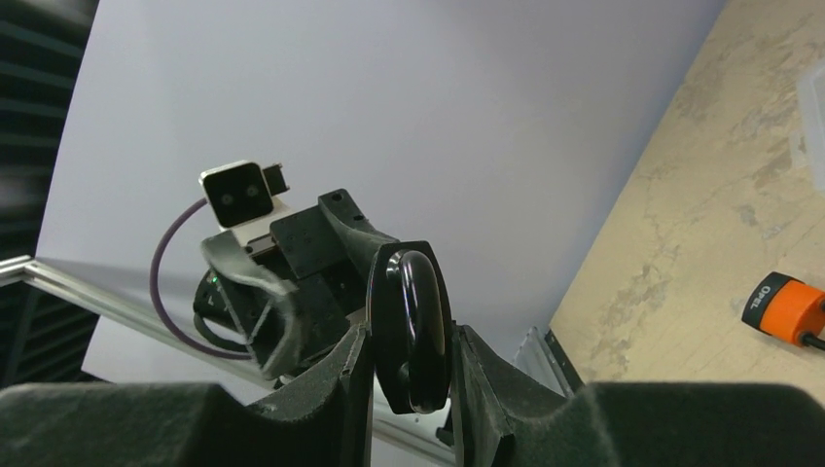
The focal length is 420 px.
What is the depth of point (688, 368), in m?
0.388
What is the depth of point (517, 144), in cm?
70.1
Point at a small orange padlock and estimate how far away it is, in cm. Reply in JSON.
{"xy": [783, 306], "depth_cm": 29.8}
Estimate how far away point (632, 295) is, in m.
0.527
